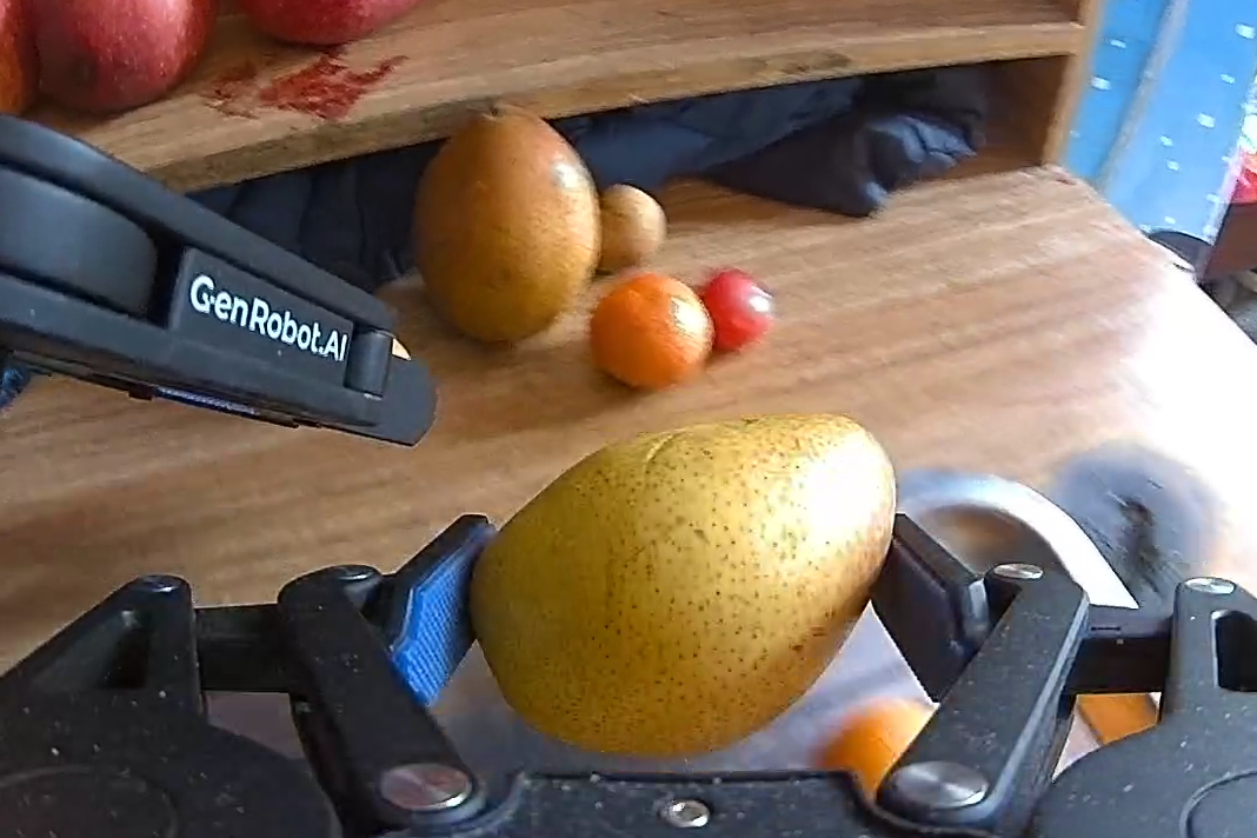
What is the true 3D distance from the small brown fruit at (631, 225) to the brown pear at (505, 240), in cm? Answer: Approximately 5.7cm
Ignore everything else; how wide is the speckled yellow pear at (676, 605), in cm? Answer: Approximately 5.9cm
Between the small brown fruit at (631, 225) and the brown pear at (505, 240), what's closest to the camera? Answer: The brown pear
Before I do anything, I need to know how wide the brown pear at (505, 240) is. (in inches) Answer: Approximately 2.3in
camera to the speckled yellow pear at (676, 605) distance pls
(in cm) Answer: Approximately 10.3cm
